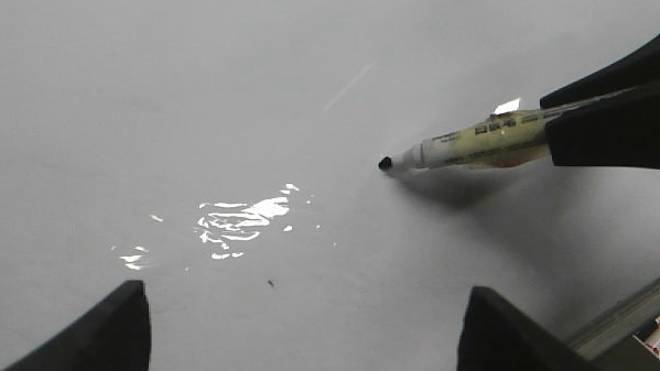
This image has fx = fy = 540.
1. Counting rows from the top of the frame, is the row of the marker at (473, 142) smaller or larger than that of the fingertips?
Smaller
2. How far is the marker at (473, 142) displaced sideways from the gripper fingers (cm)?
Right: 7.4 centimetres
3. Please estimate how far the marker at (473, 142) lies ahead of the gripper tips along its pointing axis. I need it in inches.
About 5.1 inches
